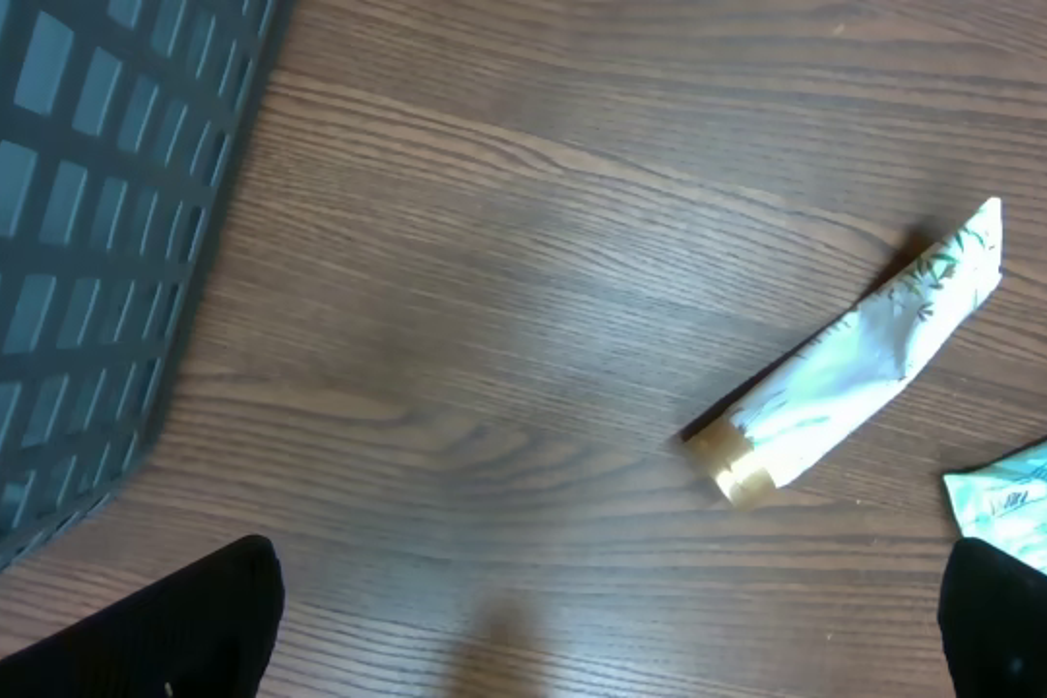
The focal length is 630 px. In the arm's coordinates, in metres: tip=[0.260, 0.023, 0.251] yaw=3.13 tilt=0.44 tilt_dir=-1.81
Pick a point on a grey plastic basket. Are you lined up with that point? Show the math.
Grey plastic basket: pixel (123, 80)
Going straight down, the gripper lands at: (550, 399)
Gap right in the image ≈ -0.150 m
Gap up in the image ≈ 0.122 m
Image right, in the arm's axes = (cos(yaw), sin(yaw)) = (cos(3.13), sin(3.13)) = (-1.000, 0.012)
Image up, in the arm's axes = (-sin(yaw), cos(yaw)) = (-0.012, -1.000)
Move = gap right * image right + gap up * image up = -0.150 * (-1.000, 0.012) + 0.122 * (-0.012, -1.000) = (0.149, -0.124) m
New position = tip + move = (0.260, 0.023) + (0.149, -0.124) = (0.409, -0.101) m
Distance to move = sqrt(0.149^2 + (-0.124)^2) = 0.194 m
Lined up (within 0.02 m)? 0.194 >= 0.02, so no
